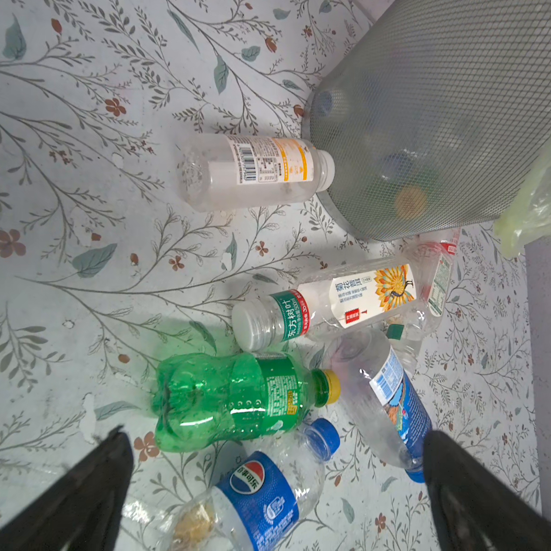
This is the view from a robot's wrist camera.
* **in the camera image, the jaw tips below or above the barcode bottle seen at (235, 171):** below
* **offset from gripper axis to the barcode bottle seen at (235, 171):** 3.3 centimeters to the left and 4.6 centimeters up
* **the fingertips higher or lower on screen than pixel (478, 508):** higher
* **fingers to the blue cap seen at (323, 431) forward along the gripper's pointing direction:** 13.0 centimeters
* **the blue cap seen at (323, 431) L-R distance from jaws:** 4.1 centimeters to the right
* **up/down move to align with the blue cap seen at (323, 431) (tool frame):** 16.0 centimeters down
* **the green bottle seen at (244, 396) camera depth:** 21.8 centimeters
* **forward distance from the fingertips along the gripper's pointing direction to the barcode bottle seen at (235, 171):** 18.8 centimeters
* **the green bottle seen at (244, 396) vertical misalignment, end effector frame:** 8.3 centimeters down
